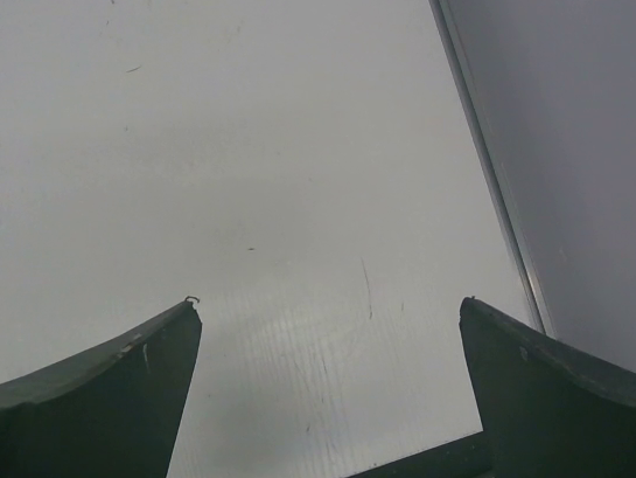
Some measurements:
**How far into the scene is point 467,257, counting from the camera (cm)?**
39 centimetres.

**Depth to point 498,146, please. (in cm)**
44 centimetres.

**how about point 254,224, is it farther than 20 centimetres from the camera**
Yes.

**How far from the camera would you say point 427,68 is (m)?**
0.43 metres.

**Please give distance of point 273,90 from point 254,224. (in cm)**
12 centimetres.

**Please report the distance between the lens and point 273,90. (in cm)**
39 centimetres.

